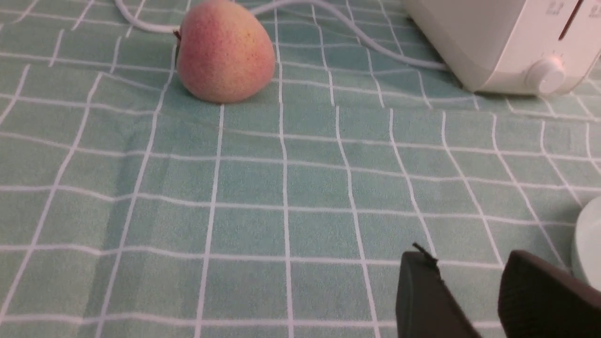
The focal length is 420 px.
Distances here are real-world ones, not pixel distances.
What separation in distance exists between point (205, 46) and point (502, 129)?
265 mm

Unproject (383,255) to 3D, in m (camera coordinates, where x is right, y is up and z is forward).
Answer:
(0.050, -0.051, 0.264)

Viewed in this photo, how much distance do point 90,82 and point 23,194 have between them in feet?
0.370

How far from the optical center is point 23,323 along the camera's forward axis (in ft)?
0.655

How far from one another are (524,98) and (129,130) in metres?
0.374

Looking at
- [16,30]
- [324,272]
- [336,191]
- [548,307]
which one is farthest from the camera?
[16,30]

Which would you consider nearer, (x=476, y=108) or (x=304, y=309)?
(x=304, y=309)

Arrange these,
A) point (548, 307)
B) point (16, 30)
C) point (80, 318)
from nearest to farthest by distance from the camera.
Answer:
point (548, 307), point (80, 318), point (16, 30)

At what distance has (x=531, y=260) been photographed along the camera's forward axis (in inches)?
4.20

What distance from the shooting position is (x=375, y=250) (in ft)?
0.869

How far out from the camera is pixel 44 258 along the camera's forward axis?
0.224 m

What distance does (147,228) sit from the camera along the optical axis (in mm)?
248

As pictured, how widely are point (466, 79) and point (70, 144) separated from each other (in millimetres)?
344

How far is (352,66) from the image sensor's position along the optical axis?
42.5 cm

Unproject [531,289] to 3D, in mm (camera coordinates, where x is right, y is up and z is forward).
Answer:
(55, -28, 103)

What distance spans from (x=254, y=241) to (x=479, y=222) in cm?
16.0

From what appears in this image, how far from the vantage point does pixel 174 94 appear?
1.103ft

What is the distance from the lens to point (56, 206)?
0.812ft

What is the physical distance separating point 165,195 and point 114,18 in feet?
0.748

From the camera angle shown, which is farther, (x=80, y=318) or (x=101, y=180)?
(x=101, y=180)

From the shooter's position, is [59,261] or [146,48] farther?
[146,48]

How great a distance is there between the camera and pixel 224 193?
0.902 feet

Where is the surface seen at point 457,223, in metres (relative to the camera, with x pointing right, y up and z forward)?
(0.107, -0.034, 0.296)
